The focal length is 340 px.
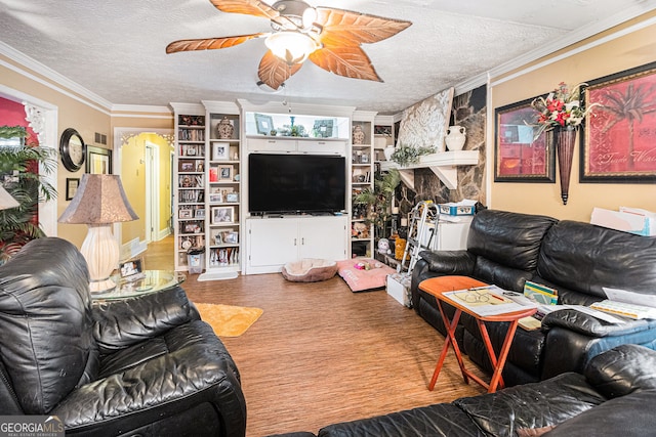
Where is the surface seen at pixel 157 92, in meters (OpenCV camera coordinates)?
(-2.25, -1.66, 4.44)

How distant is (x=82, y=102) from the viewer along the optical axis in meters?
4.39

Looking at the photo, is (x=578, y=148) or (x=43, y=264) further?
(x=578, y=148)

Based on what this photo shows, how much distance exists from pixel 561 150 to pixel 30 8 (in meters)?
4.17

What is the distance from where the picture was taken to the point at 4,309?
1.07 m

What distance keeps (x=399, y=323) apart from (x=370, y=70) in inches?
90.4

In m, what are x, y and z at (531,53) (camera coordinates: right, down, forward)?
(1.89, -1.54, 3.14)

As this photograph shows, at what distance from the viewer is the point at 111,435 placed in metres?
1.13

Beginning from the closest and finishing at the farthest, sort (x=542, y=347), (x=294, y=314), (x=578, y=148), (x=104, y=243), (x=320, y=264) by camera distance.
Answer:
(x=542, y=347), (x=104, y=243), (x=578, y=148), (x=294, y=314), (x=320, y=264)

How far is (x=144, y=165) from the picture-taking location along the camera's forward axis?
289 inches

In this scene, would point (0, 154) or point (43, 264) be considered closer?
point (43, 264)

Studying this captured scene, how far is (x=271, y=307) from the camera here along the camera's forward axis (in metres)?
3.75

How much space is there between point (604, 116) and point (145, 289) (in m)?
3.61

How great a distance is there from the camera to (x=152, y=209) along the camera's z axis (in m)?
7.93

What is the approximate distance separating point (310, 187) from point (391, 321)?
2608mm

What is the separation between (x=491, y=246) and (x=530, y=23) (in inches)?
72.1

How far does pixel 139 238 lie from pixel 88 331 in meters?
6.09

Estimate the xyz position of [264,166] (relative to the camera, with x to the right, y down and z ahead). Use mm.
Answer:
(-946, -785, 5059)

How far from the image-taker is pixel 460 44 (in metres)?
2.95

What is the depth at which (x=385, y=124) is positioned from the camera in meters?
6.05

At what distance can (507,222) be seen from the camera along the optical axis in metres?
3.02

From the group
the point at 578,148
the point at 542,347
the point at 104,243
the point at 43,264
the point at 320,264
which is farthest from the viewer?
the point at 320,264

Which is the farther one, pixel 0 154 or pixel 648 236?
pixel 0 154
